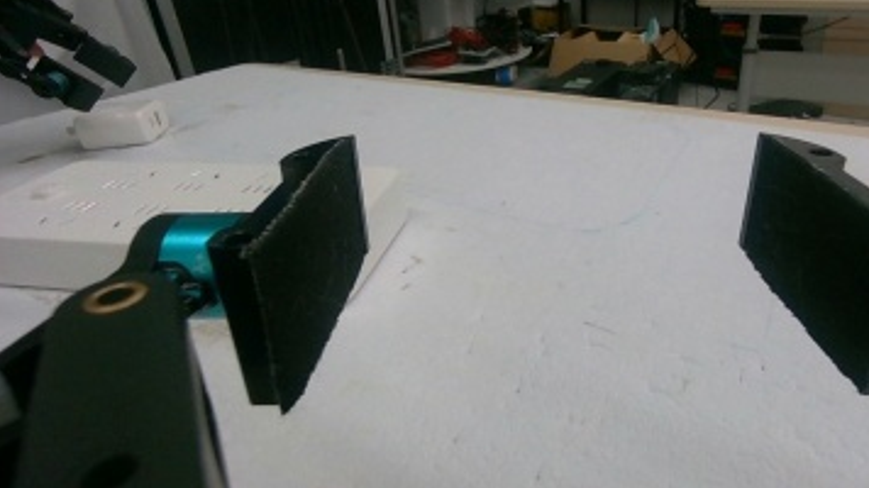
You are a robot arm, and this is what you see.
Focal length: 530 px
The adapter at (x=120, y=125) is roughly 0.037 metres across.
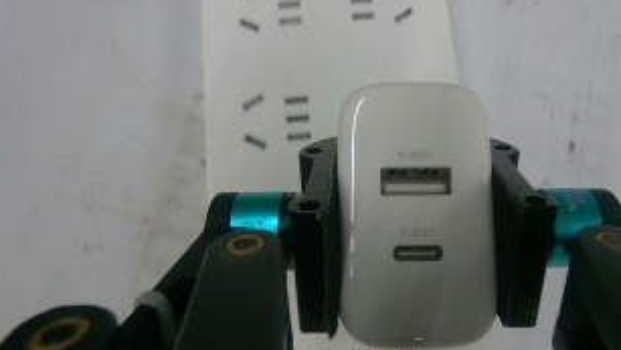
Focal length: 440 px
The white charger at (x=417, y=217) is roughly 0.033 metres across.
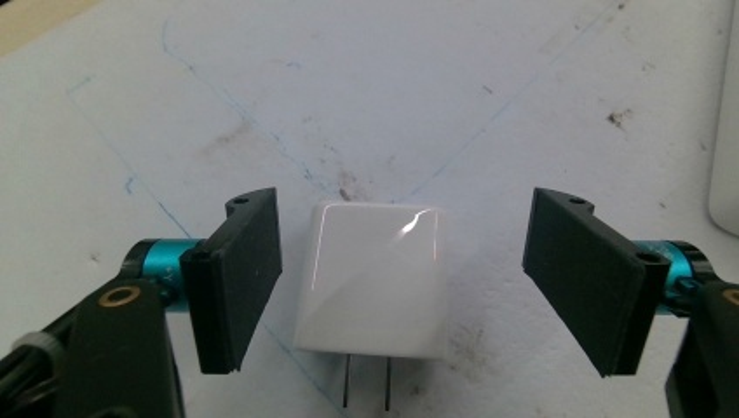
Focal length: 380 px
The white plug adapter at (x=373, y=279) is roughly 0.045 metres across.
